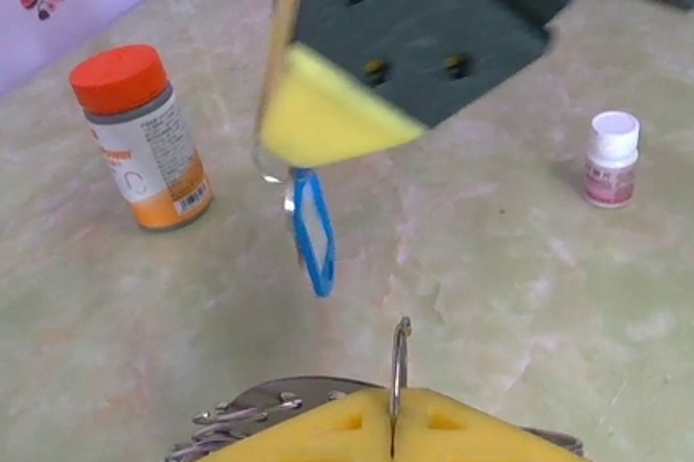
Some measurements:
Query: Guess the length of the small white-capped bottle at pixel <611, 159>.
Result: ~2.2 inches
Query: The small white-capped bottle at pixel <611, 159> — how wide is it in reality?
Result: ~1.0 inches
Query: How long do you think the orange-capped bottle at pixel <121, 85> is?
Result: ~4.6 inches
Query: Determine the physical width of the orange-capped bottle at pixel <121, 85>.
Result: ~2.0 inches
